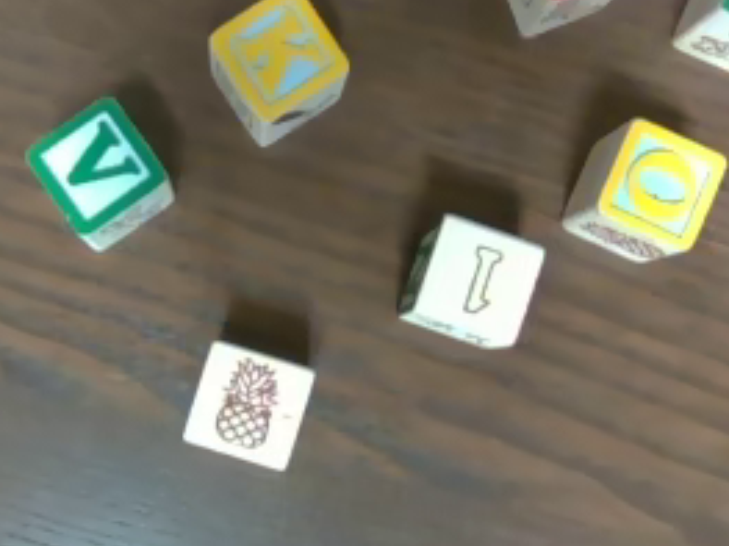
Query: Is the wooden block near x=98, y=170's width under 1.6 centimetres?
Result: No.
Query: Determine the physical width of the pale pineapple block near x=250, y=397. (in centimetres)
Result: That'd be about 3.0 centimetres.
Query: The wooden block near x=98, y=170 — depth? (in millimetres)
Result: Maybe 253 millimetres.
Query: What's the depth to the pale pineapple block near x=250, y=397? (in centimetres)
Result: 25.2 centimetres.
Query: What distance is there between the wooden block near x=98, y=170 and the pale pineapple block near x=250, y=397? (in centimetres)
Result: Approximately 7.7 centimetres.
